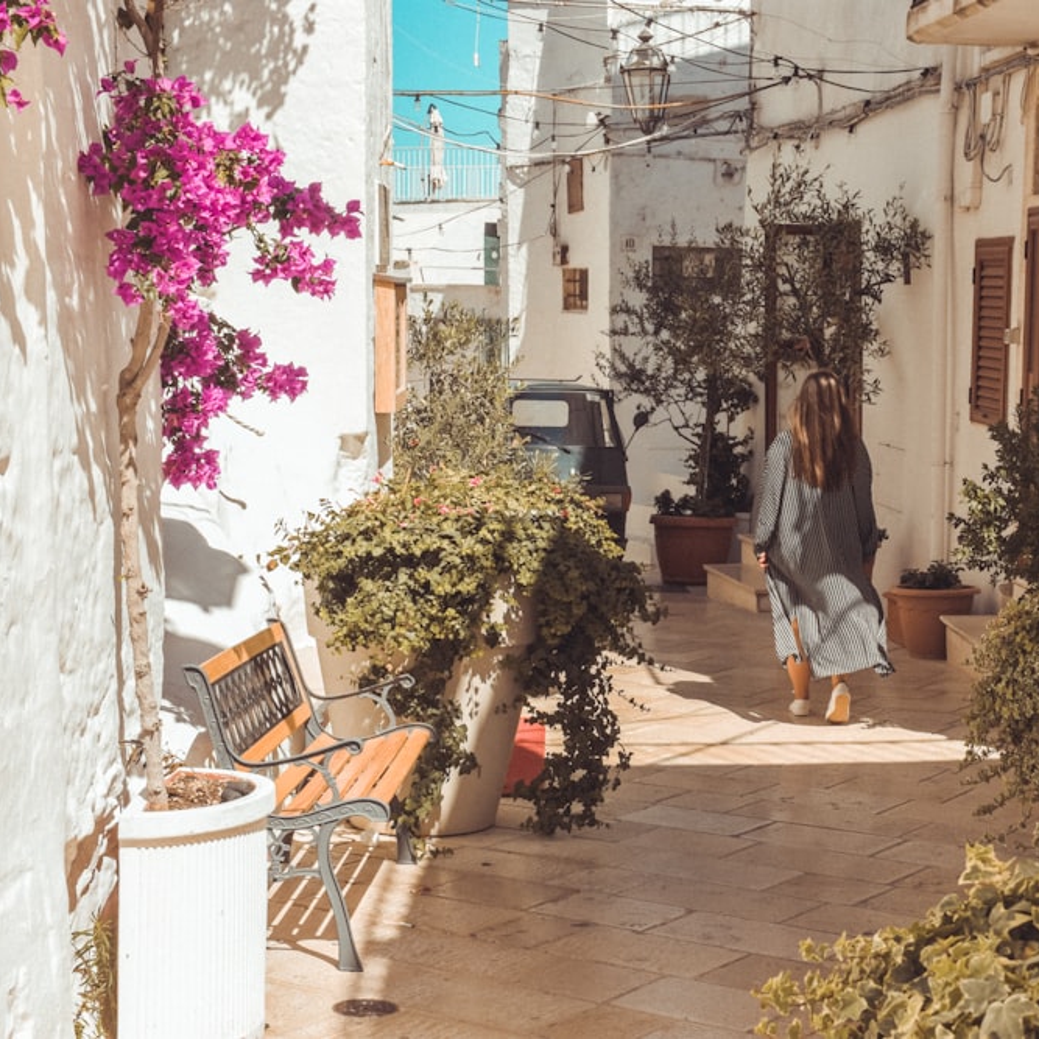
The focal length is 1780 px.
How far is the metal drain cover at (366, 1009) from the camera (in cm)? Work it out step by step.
Opposite edges: (333, 1008), (398, 1008)
Physical span ≈ 19.0 cm
Span in pixels = 398 − 333 = 65 px
Depth = focal length × physical span / span in pixels = 1780 × 19.0 / 65 = 520.3 cm
